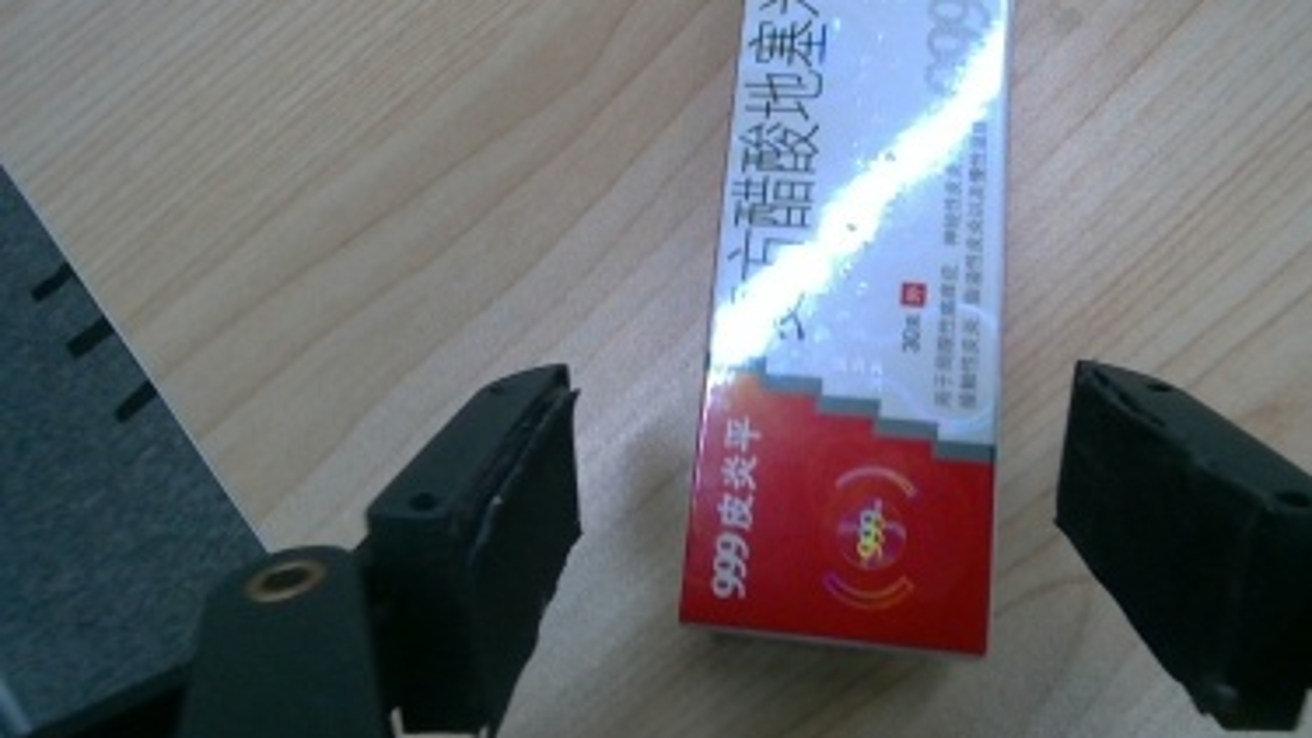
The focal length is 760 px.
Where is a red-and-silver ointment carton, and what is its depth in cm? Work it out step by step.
Pixel: (858, 302)
Edges: (714, 288), (1000, 303)
Span in the image = √((1000 − 714)² + (303 − 288)²) = 286 px
True span ≈ 3.9 cm
Distance = focal length × true span ÷ span in the image = 760 × 3.9 ÷ 286 = 10.4 cm
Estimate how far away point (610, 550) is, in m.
0.123
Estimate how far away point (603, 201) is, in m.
0.135
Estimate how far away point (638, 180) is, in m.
0.135
